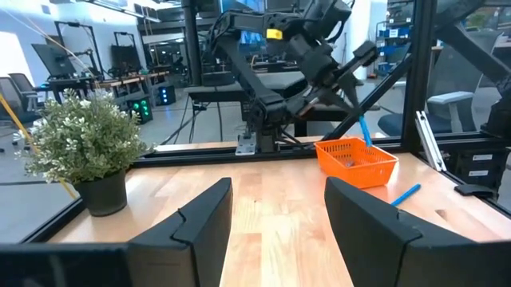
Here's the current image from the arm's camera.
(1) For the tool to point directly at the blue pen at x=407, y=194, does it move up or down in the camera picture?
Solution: down
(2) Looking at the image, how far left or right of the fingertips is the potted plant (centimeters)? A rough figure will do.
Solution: left 27 cm
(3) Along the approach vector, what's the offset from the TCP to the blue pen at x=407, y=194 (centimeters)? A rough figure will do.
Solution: 31 cm
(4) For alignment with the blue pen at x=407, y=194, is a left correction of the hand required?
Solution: no
